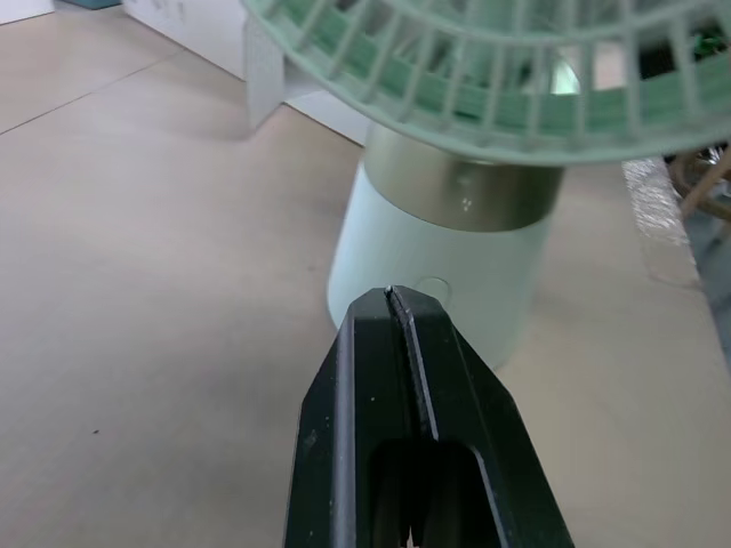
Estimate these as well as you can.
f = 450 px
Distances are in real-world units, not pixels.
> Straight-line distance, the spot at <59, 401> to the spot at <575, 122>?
Estimated: 156 mm.
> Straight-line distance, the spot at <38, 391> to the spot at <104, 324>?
Estimated: 29 mm.
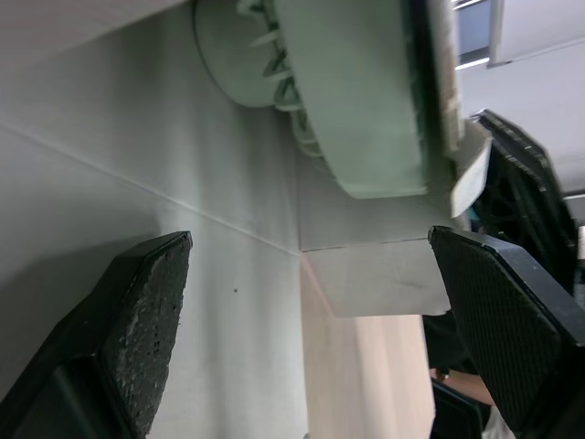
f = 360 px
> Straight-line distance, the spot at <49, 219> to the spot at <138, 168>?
Estimated: 29 mm.
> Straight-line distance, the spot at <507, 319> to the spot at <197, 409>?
Estimated: 86 mm.
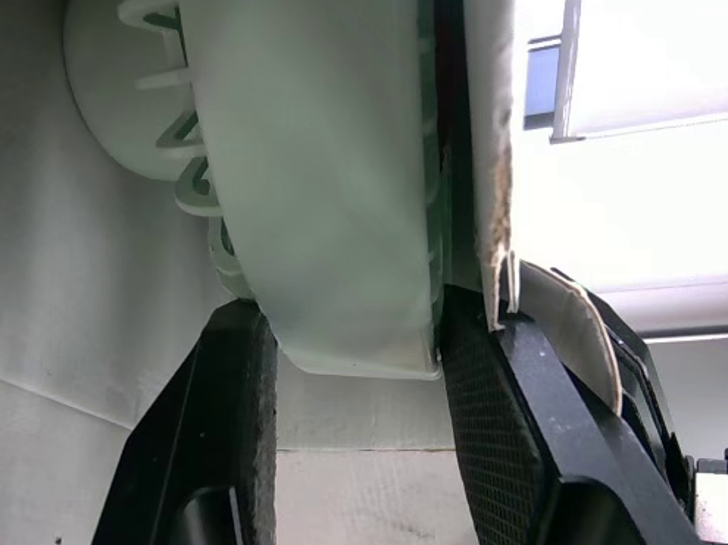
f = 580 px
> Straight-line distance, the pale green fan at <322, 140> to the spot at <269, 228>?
Estimated: 14 mm.
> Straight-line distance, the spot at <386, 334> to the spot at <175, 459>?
Estimated: 36 mm.
